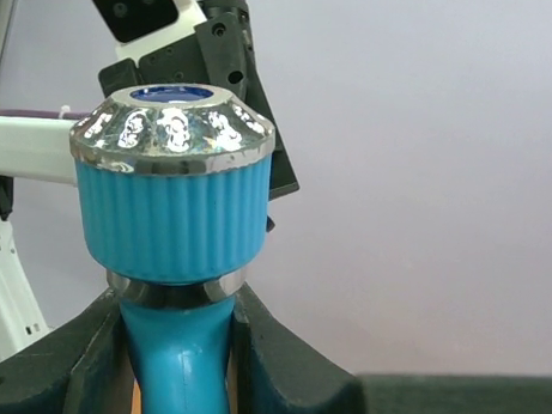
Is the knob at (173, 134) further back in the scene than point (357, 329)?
no
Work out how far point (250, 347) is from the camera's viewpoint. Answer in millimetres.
~93 mm
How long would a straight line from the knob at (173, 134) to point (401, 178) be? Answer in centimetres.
~71.4 cm
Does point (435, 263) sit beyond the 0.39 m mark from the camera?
yes
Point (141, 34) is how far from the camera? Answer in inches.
~11.5 in
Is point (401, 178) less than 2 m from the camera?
yes
